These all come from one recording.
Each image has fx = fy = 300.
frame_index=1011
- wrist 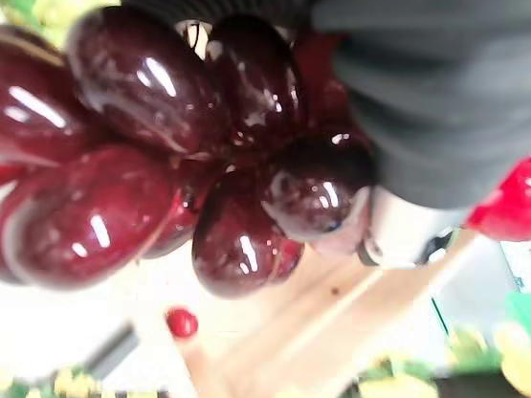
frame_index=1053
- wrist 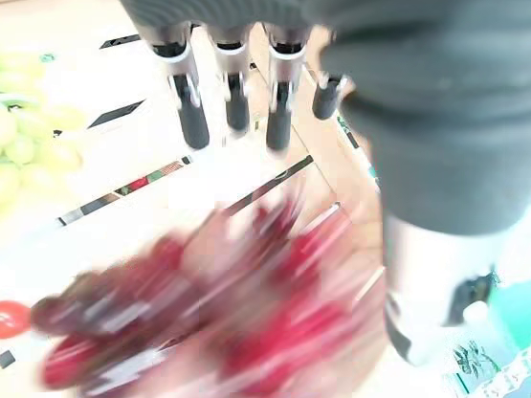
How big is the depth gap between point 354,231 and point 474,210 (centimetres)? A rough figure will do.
By about 23 cm.

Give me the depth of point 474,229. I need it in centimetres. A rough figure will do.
Somewhere near 10 cm.

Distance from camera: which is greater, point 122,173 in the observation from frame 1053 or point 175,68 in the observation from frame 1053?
Farther: point 122,173 in the observation from frame 1053

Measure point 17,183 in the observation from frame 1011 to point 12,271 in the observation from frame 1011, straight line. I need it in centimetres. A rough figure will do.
Around 3 cm.

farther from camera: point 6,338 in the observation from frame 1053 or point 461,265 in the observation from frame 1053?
Point 6,338 in the observation from frame 1053 lies farther out.

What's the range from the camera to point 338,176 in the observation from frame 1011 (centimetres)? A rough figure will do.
9 cm from the camera.

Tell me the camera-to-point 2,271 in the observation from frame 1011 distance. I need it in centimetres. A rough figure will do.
Looks like 10 cm.

